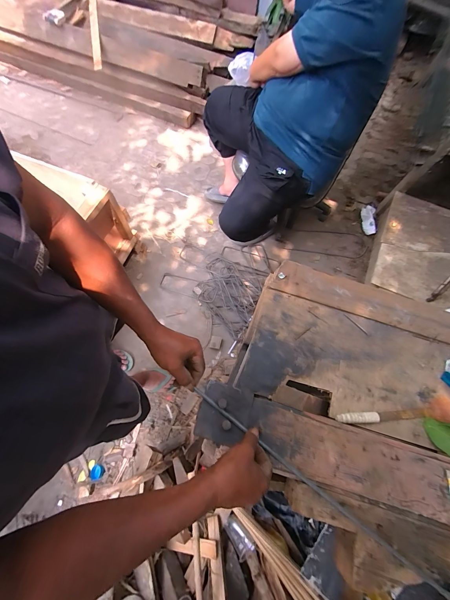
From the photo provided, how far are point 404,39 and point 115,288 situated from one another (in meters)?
2.645

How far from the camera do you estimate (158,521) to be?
0.312 meters

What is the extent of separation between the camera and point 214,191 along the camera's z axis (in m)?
1.587

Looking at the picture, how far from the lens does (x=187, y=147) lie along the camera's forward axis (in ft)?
5.808

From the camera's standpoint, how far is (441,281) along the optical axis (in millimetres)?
1191

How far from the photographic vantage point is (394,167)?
160.7 cm

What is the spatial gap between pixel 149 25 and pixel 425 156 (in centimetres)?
216.9

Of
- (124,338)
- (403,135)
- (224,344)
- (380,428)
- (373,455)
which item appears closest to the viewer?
(373,455)

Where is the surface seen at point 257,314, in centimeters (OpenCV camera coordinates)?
(7.7, 3.4, 59.6)

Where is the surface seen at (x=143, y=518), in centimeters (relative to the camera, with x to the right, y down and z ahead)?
(-9.9, 26.8, 31.1)

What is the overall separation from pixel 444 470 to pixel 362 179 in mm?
1688

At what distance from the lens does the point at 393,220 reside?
128.1 cm

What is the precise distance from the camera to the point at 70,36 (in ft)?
5.723

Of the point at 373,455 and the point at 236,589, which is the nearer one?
the point at 373,455

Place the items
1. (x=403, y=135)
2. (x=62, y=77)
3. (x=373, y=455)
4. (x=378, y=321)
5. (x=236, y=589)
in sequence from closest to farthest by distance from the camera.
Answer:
(x=373, y=455) < (x=378, y=321) < (x=236, y=589) < (x=403, y=135) < (x=62, y=77)

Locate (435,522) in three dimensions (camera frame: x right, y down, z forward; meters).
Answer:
(0.365, 0.385, 0.441)

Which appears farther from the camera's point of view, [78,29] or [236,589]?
[78,29]

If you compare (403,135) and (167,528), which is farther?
(403,135)

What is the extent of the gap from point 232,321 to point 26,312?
1123mm

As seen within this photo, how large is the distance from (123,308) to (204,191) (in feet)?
4.556

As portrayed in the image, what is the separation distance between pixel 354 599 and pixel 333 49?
58.50 inches

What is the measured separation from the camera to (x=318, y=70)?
2.636 feet

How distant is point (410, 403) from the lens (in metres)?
0.540
